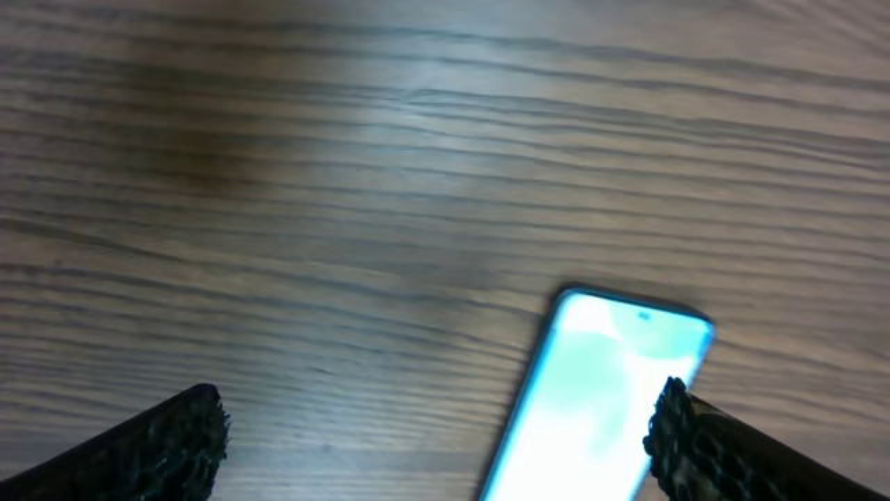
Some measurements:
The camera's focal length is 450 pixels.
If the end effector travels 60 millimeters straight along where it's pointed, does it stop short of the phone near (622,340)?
yes

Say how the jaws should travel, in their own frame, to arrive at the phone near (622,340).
You'd move 2.8 inches to the right, 1.4 inches down and 2.9 inches forward.

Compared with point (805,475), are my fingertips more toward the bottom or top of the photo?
The fingertips are nearer the top of the photo than point (805,475).

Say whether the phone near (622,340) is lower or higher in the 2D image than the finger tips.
In the 2D image, the phone near (622,340) appears higher than the finger tips.

